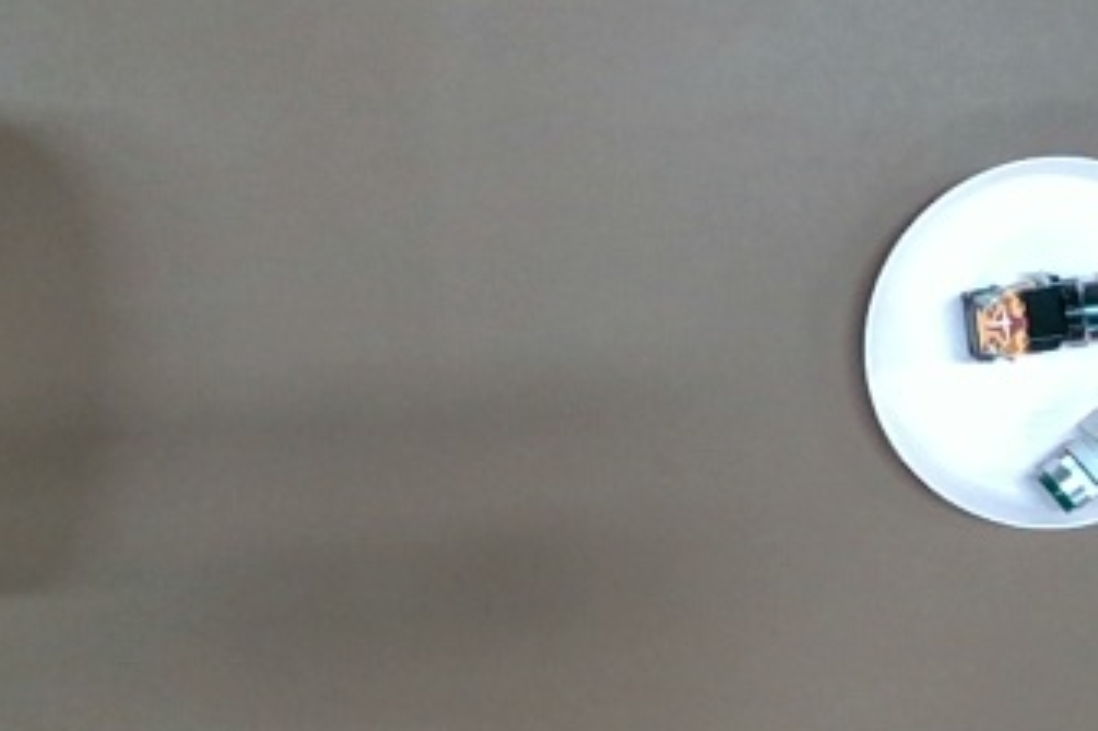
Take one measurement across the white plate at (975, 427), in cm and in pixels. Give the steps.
Real size ~ 18.2 cm
Edge pixels: (1055, 158), (1055, 526)
Size in pixels = 526 - 158 = 368 px
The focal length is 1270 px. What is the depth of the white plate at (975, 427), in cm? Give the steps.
Distance from the camera = focal length * real size / size in pixels = 1270 * 18.2 / 368 = 62.8 cm
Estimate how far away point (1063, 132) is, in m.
0.628
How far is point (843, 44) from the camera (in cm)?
62.8
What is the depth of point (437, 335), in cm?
65.5
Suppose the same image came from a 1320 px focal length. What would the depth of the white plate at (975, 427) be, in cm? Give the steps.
Distance from the camera = focal length * real size / size in pixels = 1320 * 18.2 / 368 = 65.3 cm
